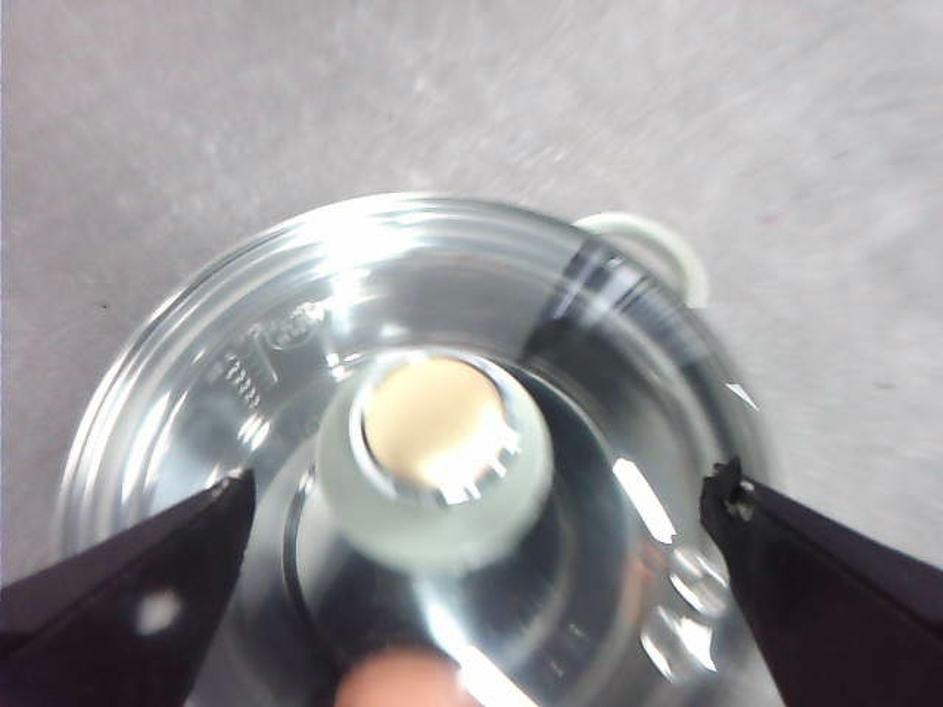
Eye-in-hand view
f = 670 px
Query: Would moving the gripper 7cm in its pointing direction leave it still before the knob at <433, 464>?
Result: No.
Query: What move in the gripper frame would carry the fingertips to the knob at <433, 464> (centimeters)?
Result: Left 1.3cm; down 2.1cm; forward 4.7cm.
